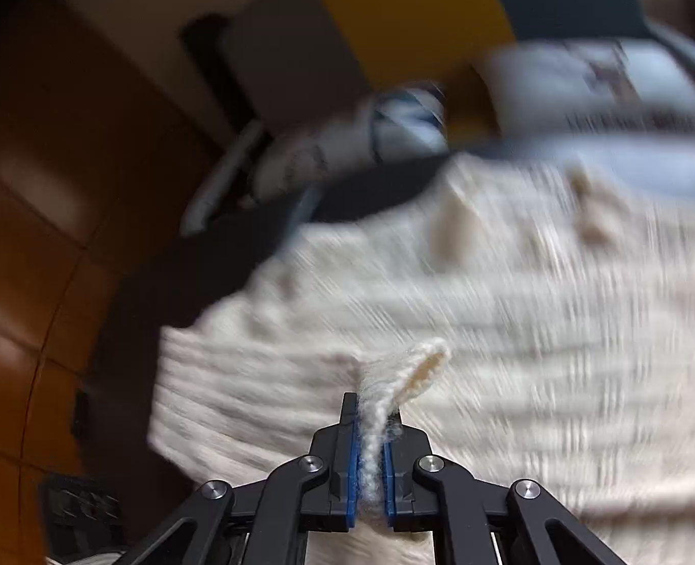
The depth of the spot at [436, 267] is 20.8 centimetres.
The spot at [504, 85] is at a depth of 46.0 centimetres.
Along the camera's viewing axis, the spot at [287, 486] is 6.4 centimetres out.
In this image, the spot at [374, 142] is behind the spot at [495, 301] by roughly 39.8 centimetres.
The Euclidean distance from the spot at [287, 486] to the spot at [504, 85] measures 66.8 centimetres.
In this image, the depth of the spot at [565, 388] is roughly 12.3 centimetres.
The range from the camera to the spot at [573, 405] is 11.6 centimetres.
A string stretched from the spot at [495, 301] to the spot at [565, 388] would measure 6.6 centimetres.
